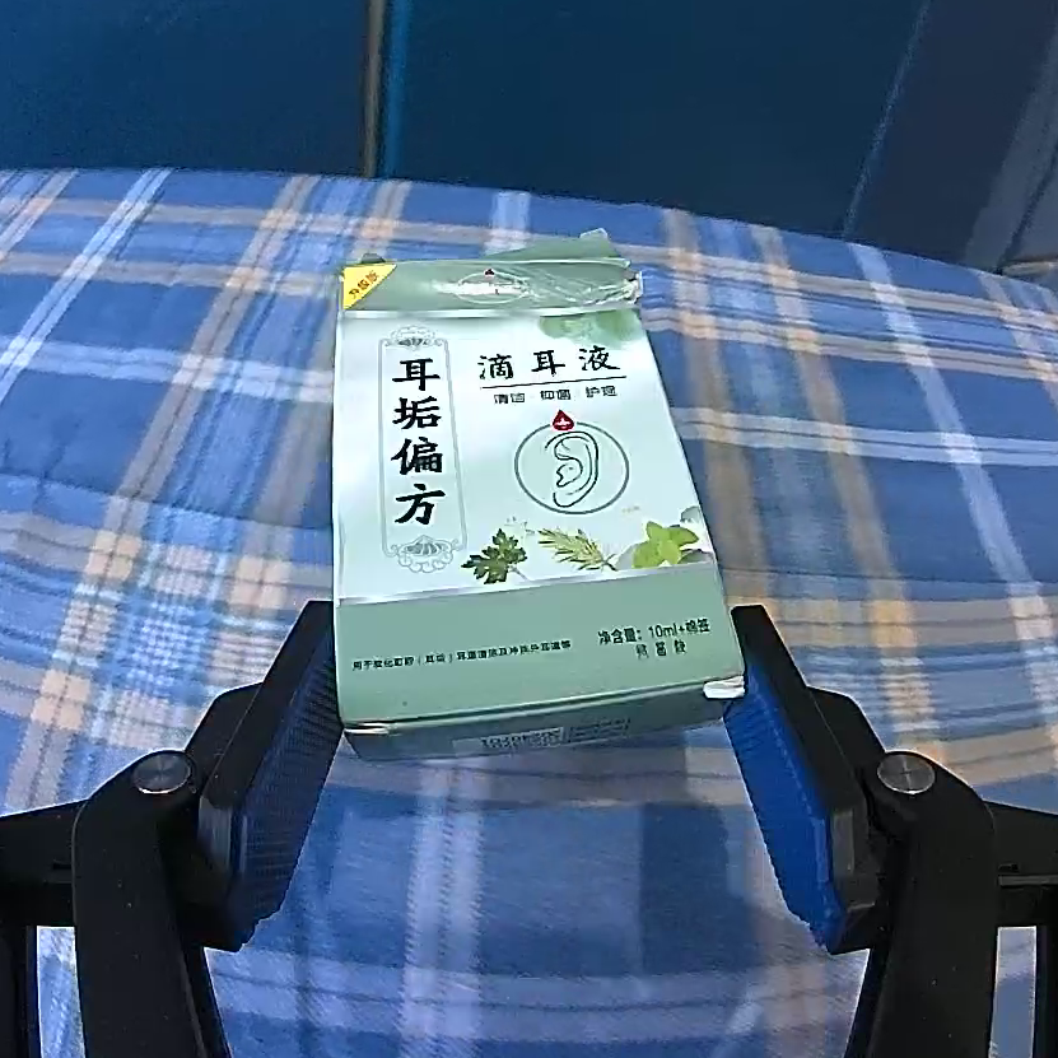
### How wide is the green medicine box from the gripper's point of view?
Best guess: 0.055 m.

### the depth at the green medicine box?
Roughly 0.109 m from the viewpoint.

